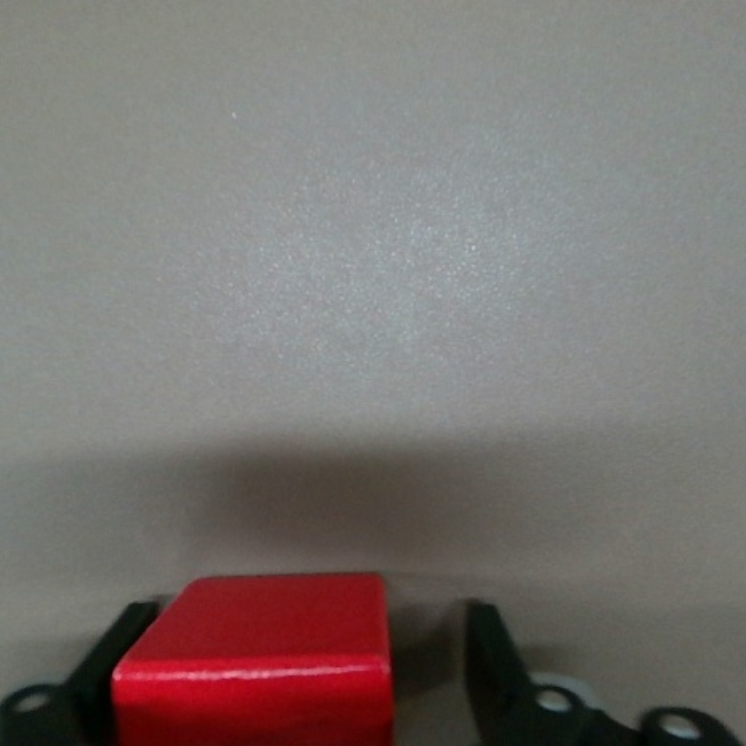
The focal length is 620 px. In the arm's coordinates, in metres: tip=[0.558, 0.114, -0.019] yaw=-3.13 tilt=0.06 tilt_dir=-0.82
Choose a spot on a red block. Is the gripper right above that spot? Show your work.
Red block: pixel (260, 664)
Spot straight below the gripper: (312, 627)
Gap right in the picture: about -0.003 m
Gap up in the picture: about 0.017 m (measured in the arm's xy plane; from this camera angle, the point appears below the landing spot)
Picture right, in the arm's axes = (cos(yaw), sin(yaw)) = (cos(-3.13), sin(-3.13)) = (-1.000, -0.012)
Picture up, in the arm's axes = (-sin(yaw), cos(yaw)) = (0.012, -1.000)
Move = gap right * picture right + gap up * picture up = -0.003 * (-1.000, -0.012) + 0.017 * (0.012, -1.000) = (0.003, -0.017) m
Target = tip + move = (0.558, 0.114) + (0.003, -0.017) = (0.561, 0.097) m
Distance to move = sqrt(0.003^2 + (-0.017)^2) = 0.017 m
Lined up (within 0.02 m)? 0.017 < 0.02, so yes
